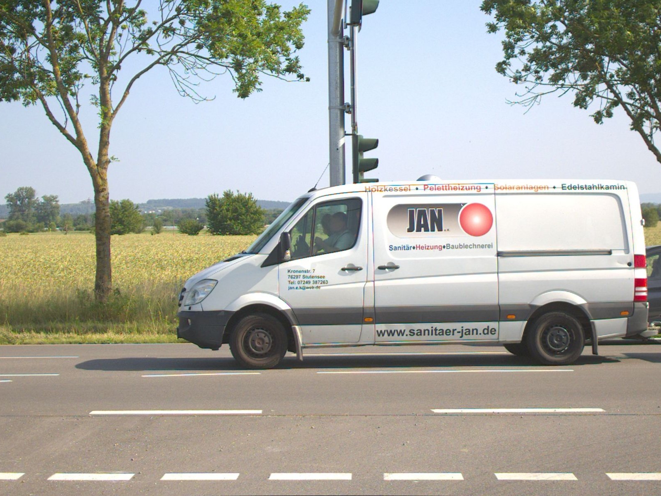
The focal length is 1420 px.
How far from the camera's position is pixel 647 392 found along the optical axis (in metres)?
14.3

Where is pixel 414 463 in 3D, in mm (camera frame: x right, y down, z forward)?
(563, 1441, 9526)

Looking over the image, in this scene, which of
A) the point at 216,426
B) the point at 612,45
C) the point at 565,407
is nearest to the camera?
the point at 216,426

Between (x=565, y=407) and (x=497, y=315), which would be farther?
(x=497, y=315)

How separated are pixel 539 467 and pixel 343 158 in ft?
50.8

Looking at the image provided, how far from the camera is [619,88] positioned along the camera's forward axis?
121 feet

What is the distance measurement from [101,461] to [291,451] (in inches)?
54.5

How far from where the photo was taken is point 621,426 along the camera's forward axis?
11582mm

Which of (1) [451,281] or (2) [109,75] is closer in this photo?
(1) [451,281]

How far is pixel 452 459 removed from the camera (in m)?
9.73

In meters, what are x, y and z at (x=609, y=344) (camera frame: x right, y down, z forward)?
(3.43, 1.18, 17.37)

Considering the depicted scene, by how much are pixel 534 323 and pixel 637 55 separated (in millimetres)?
21845

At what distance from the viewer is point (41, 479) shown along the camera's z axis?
354 inches

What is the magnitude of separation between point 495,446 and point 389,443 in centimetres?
83

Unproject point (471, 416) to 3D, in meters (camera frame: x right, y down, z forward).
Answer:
(1.22, 1.45, 12.30)

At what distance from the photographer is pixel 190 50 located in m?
33.5

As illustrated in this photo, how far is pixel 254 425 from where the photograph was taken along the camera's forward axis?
11.6 metres

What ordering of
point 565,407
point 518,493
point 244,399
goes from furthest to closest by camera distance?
point 244,399 → point 565,407 → point 518,493

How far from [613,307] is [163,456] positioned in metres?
8.75

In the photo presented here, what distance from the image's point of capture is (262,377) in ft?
52.8

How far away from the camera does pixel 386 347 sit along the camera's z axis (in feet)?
56.4

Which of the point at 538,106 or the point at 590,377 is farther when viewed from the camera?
the point at 538,106

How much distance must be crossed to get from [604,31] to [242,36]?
807cm
